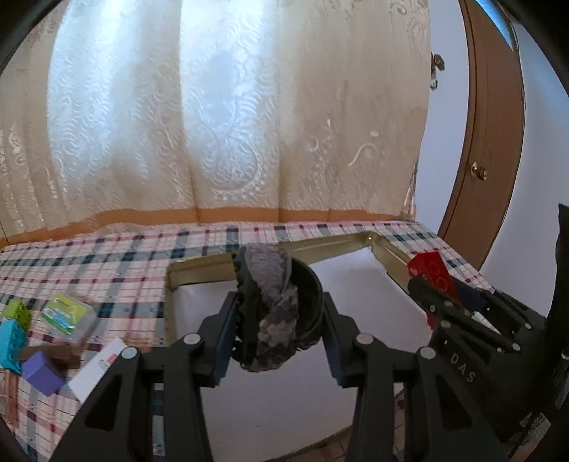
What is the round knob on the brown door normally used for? Opening and closing the door
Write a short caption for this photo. Black robotic grippers work over an open bin on a plaid-covered table in front of a curtained window.
How far is the point seen at (x=274, y=306) from me, looking through this camera? I'd estimate 9.6 centimeters.
camera distance: point (x=327, y=124) less than point (x=444, y=191)? Yes
Where along the depth axis is point (x=445, y=317), counting from the camera? About 10.0 centimeters from the camera.
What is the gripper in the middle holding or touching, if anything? It is holding a dark, rounded item with a mottled grey strip down its front.
